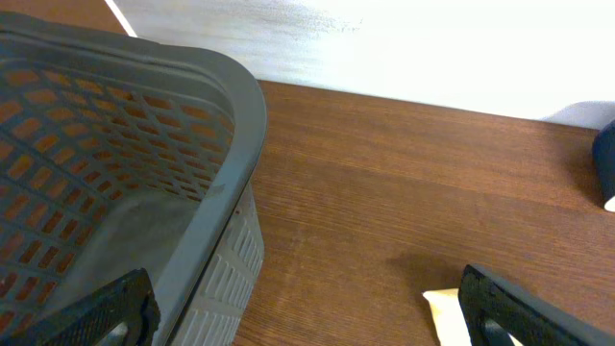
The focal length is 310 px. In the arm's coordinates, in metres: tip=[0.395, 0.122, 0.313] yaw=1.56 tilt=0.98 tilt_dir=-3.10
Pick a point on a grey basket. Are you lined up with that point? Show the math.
Grey basket: at (133, 114)
Going straight down, the gripper lands at: (326, 337)
Error right in the image ≈ -0.179 m
Error up in the image ≈ 0.180 m
Image right, in the arm's axes = (cos(yaw), sin(yaw)) = (cos(1.56), sin(1.56)) = (0.011, 1.000)
Image up, in the arm's axes = (-sin(yaw), cos(yaw)) = (-1.000, 0.011)
Move = error right × image right + error up × image up = -0.179 × (0.011, 1.000) + 0.180 × (-1.000, 0.011) = (-0.182, -0.177) m
New position = tip + move = (0.395, 0.122) + (-0.182, -0.177) = (0.213, -0.055) m
Distance to move = √((-0.182)² + (-0.177)²) = 0.254 m
Lined up (within 0.02 m)? 0.254 ≥ 0.02, so no
